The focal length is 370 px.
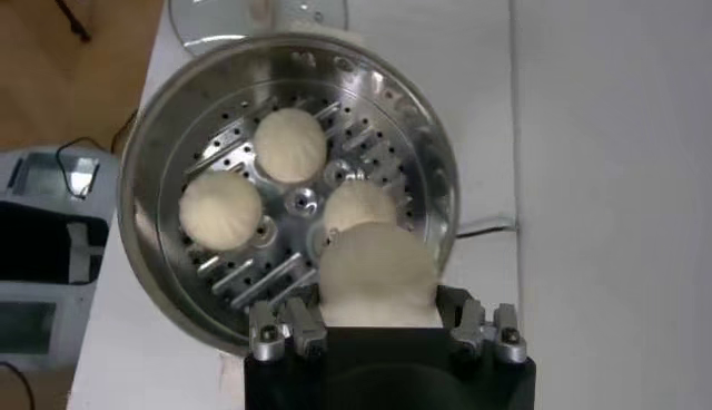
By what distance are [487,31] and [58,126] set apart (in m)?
1.394

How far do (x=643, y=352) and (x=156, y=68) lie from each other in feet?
2.365

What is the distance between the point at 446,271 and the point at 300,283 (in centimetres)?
25.8

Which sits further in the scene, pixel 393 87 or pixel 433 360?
pixel 393 87

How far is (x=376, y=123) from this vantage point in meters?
0.423

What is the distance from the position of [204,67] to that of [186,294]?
0.211 m

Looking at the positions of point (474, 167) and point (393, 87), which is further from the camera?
point (474, 167)

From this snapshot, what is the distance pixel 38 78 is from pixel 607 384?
176.2 centimetres

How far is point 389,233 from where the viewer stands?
0.774ft

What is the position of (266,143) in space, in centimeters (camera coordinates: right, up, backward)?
(-9.3, 6.3, -36.3)

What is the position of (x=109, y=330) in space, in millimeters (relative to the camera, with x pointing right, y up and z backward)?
(-324, -159, -466)

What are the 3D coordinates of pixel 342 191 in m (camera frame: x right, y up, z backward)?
(-0.018, 0.015, -0.363)

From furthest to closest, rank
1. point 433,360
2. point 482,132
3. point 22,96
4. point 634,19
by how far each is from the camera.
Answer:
point 22,96, point 482,132, point 634,19, point 433,360

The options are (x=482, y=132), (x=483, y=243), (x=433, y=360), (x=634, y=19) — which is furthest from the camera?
(x=482, y=132)

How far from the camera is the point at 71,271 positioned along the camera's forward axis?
898 millimetres

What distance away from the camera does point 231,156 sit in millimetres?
393

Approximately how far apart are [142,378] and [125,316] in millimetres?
81

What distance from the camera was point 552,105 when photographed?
1.798 ft

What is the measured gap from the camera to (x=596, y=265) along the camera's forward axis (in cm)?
42.2

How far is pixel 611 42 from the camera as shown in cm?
44.7

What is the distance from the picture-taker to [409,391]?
0.124m

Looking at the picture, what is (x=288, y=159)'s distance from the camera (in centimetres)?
36.1

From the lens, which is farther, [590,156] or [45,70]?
[45,70]
